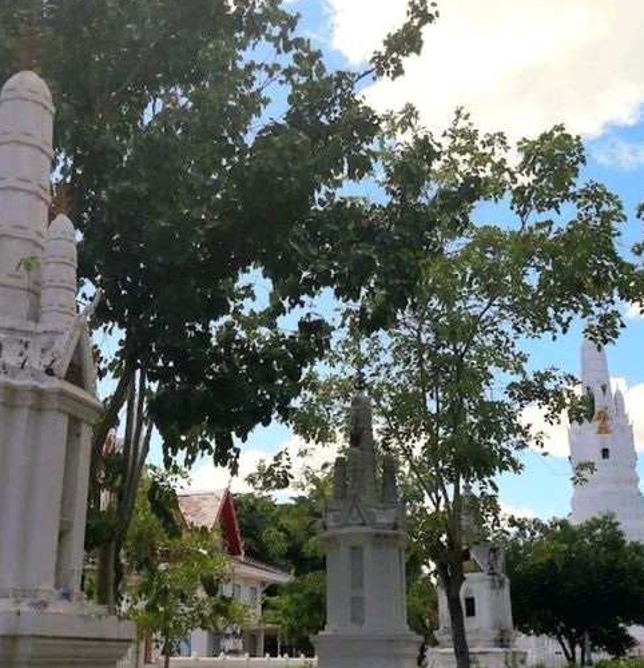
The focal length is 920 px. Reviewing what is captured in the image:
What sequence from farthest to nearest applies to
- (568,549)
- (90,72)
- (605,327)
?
(568,549) > (605,327) > (90,72)

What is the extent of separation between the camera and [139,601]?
1812 centimetres

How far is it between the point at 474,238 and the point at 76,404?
300 inches

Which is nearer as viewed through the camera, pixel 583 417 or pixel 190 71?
pixel 190 71

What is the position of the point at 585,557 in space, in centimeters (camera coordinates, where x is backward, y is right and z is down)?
(-3595, 1044, 886)

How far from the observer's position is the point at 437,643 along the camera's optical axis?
96.5 ft

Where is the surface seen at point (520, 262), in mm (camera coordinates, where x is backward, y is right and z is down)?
(-13251, 2870, -1033)

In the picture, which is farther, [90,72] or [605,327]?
[605,327]

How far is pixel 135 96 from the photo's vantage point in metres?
12.4

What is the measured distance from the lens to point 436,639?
2947 cm

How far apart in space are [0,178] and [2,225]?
0.49 metres

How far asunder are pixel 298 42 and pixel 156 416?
17.3 feet

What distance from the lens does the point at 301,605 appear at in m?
26.6

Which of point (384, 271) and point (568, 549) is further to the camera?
point (568, 549)

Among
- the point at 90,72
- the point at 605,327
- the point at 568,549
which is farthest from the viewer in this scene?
the point at 568,549

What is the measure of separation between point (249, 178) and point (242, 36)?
8.41ft

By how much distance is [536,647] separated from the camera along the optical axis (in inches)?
1685

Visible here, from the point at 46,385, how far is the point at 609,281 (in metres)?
8.47

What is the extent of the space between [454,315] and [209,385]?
164 inches

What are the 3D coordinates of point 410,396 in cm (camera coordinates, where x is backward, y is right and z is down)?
(-1430, 139, 97)

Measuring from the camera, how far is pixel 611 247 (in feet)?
42.6

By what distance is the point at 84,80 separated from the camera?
37.7 ft

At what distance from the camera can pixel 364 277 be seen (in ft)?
38.8
